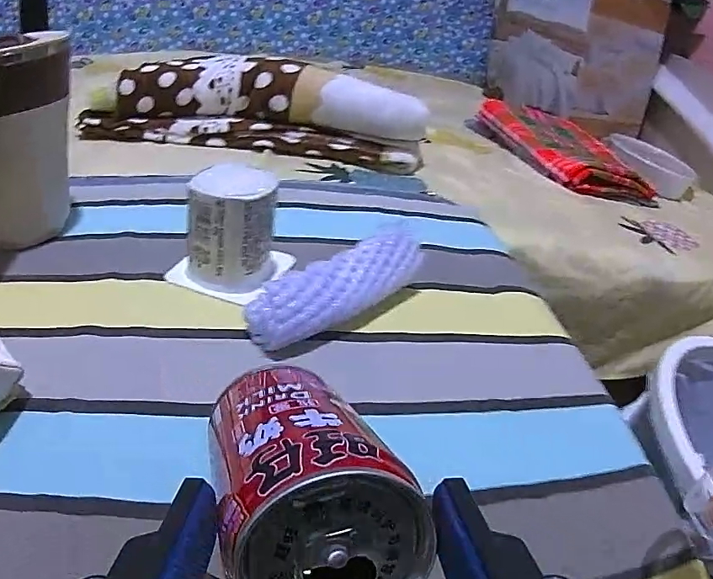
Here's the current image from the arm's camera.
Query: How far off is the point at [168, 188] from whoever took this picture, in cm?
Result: 39 centimetres or so.
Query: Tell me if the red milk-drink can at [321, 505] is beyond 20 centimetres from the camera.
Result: No.
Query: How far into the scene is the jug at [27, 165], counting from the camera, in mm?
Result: Around 266 millimetres.
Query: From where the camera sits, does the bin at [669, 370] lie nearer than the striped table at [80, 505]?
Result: No.
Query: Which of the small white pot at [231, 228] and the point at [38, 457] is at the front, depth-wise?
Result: The point at [38, 457] is the nearer one.
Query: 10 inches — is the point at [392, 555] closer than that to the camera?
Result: Yes.
